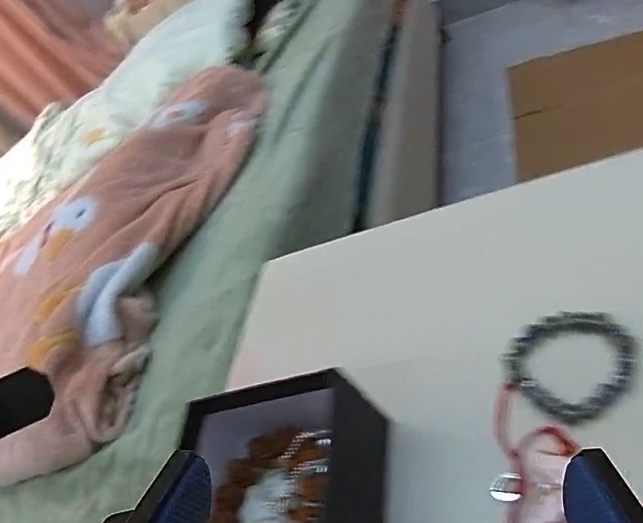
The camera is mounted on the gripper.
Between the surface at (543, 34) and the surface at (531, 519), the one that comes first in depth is the surface at (531, 519).
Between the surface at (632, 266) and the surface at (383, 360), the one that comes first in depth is the surface at (632, 266).
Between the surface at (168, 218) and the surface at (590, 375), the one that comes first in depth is the surface at (590, 375).
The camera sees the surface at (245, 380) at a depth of 38.7cm.
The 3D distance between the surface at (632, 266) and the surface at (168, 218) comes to 46.9cm.
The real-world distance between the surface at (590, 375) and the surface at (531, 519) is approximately 7.7cm.
